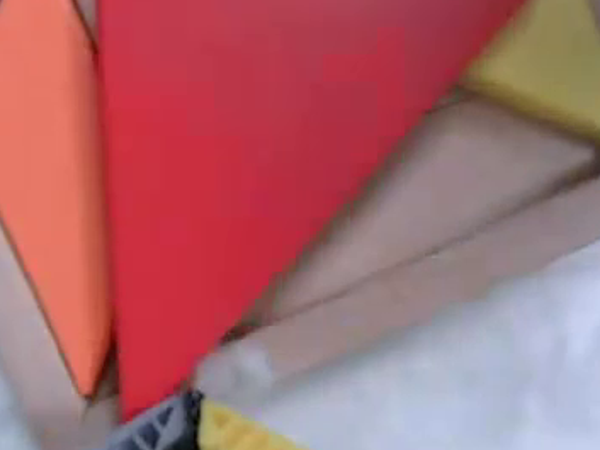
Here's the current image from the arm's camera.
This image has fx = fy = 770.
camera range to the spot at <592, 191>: 13.2 cm
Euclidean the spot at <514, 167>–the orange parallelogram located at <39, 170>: 7.9 cm
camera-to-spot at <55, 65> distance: 12.4 cm
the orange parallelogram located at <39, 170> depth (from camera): 12.4 cm
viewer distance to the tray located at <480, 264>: 13.1 cm
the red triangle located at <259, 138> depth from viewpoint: 11.9 cm
